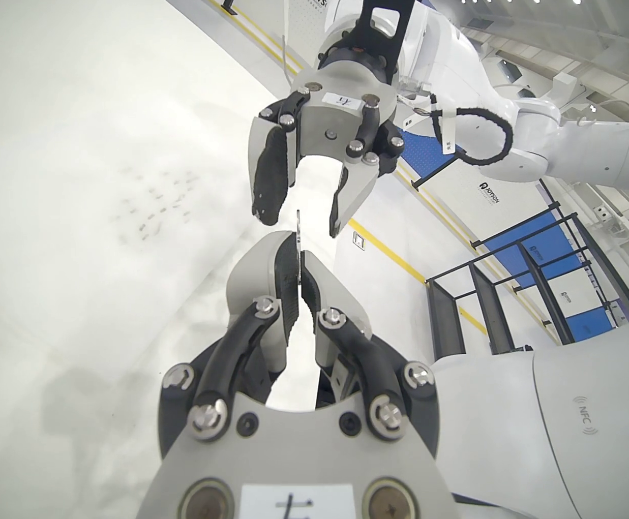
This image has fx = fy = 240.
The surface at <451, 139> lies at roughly 0.213m from the camera.
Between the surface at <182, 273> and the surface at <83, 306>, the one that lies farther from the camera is the surface at <182, 273>.
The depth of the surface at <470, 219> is 3.547m.
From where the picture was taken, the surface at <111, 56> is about 0.269m away.
